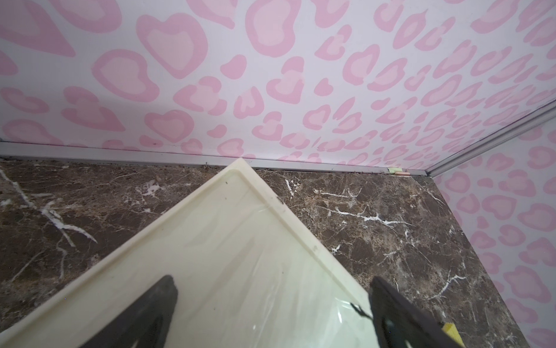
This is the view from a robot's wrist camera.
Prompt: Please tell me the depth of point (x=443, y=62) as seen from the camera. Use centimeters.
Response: Somewhere near 35.8 cm.

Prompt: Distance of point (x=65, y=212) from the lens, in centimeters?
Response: Roughly 25.8 cm.

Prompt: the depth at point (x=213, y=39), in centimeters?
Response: Approximately 23.7 cm.

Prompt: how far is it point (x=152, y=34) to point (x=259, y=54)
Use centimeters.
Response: 12.5 cm

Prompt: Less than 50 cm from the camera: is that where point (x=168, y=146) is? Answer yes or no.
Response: yes

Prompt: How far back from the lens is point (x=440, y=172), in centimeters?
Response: About 76.7 cm.

